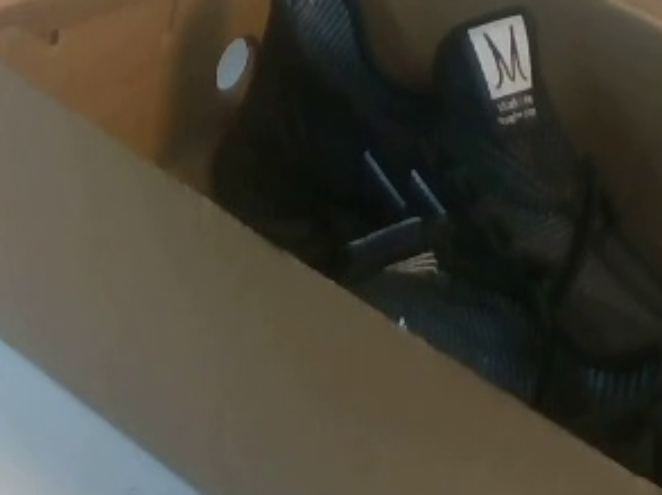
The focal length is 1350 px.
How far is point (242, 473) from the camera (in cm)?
44.9
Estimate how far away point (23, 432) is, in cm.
47.1
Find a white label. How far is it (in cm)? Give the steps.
Pixel: (502, 44)
Opposite edges: (495, 23), (515, 90)
Apparent size = sqrt((515 - 495)^2 + (90 - 23)^2) = 70 px
Physical size ≈ 2.6 cm
Depth = focal length * physical size / apparent size = 1350 * 2.6 / 70 = 50.1 cm
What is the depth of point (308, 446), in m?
0.42
